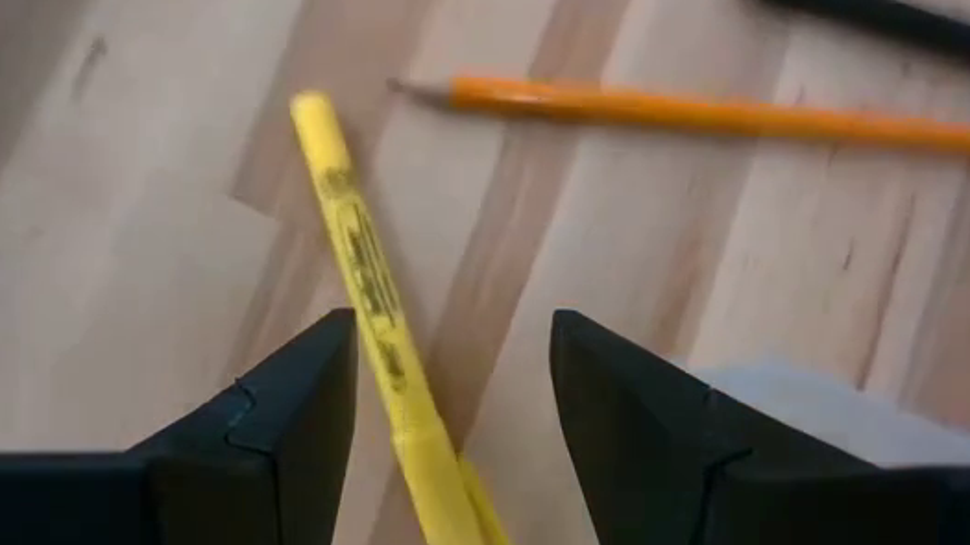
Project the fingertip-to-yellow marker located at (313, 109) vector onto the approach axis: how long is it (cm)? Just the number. 3.9
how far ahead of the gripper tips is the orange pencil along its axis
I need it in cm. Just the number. 4.9
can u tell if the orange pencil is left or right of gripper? right
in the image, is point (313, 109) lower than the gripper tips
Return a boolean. False
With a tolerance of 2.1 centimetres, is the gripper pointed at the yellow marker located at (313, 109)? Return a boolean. False
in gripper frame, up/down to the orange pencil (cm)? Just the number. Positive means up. 3.9
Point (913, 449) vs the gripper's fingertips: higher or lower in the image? Lower
